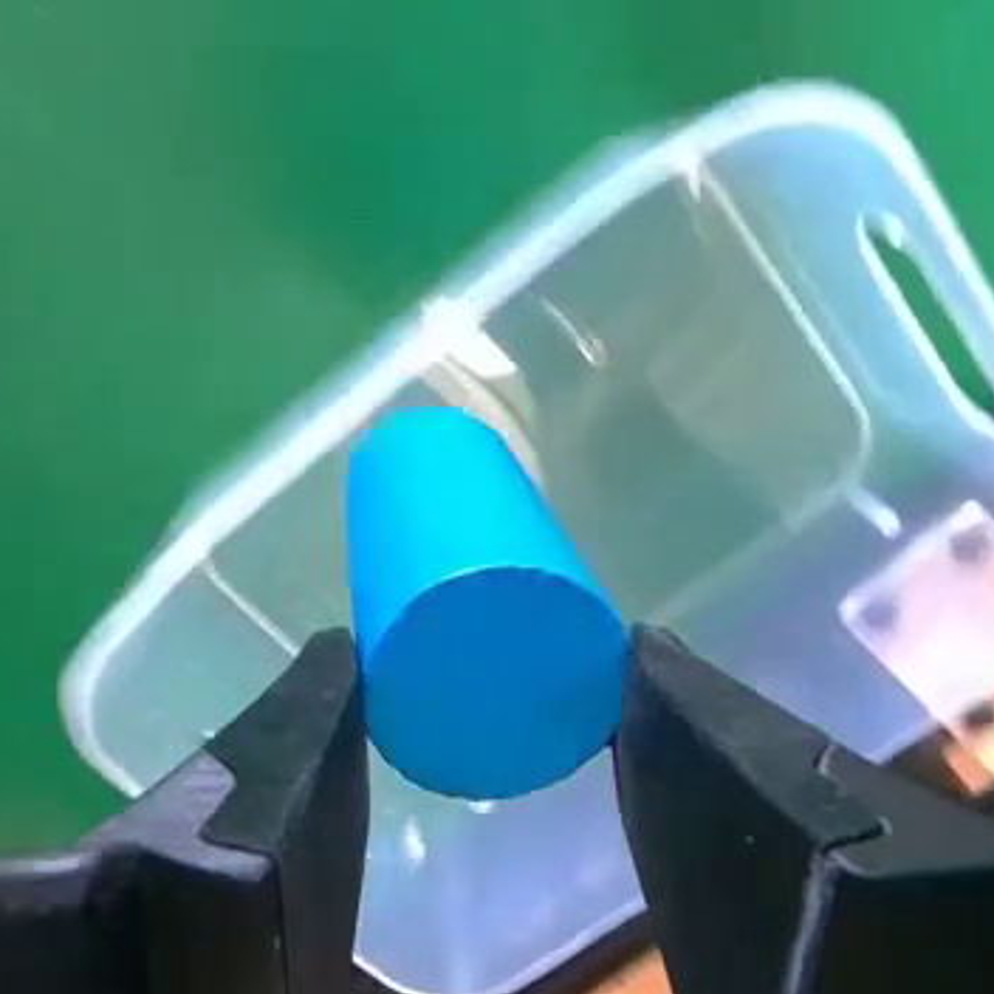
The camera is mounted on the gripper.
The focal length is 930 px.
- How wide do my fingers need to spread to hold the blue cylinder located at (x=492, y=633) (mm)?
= 27
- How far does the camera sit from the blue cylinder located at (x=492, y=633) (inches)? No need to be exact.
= 4
